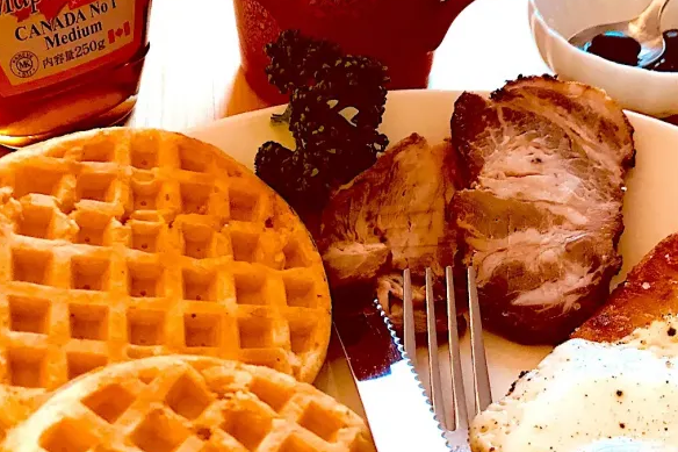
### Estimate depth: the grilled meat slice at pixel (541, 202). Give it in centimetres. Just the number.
32.7

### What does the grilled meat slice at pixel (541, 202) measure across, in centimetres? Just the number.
4.7

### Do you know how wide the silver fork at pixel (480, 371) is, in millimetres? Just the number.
20

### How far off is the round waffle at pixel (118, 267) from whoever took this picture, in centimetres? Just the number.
29.9

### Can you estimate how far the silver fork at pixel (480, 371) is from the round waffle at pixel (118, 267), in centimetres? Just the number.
9.6

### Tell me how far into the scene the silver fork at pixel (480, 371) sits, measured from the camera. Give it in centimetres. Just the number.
30.4

